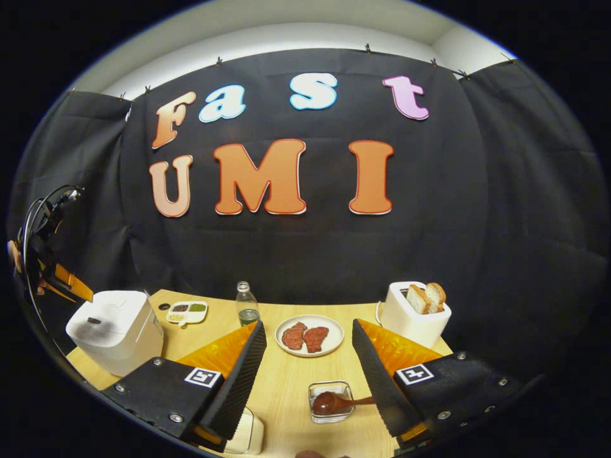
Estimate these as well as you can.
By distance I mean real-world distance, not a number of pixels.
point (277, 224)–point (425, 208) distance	585mm.
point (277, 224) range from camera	756mm.
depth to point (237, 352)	92mm.
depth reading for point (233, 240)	787mm.
